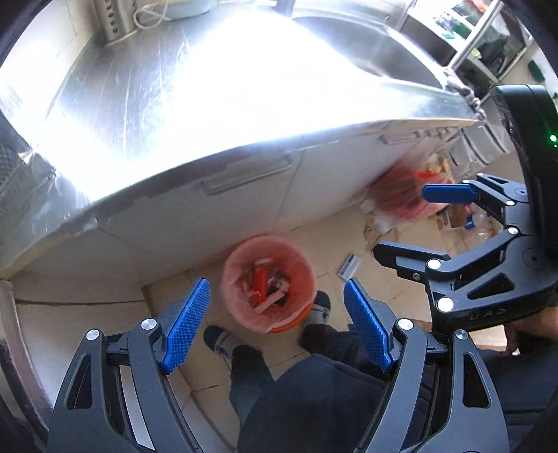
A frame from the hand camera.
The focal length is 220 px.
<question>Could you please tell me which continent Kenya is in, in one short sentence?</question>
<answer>Kenya is in Africa.</answer>
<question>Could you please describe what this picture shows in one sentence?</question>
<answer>A wide-angle view shows a black gripper with blue tips near a shiny metal counter with a sink, with a pink container and a person's legs and feet below.</answer>
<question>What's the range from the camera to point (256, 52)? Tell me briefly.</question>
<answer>I'd estimate 0.238 meters.</answer>
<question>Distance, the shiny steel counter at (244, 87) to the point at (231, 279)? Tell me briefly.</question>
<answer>It comes to 0.581 meters.</answer>
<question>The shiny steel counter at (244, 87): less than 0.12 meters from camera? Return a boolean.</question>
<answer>false</answer>
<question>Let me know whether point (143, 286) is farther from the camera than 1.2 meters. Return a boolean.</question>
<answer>false</answer>
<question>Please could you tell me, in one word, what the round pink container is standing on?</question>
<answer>Floor</answer>
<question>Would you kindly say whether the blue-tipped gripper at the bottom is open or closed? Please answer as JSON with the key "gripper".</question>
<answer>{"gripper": "open"}</answer>
